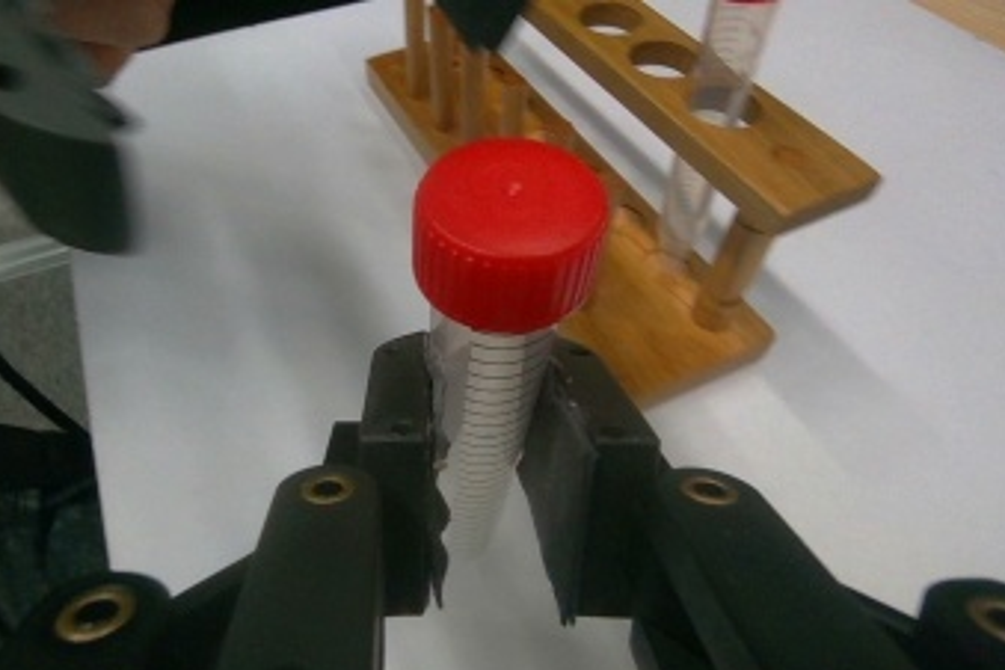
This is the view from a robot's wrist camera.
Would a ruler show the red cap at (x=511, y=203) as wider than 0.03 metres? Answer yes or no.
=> No.
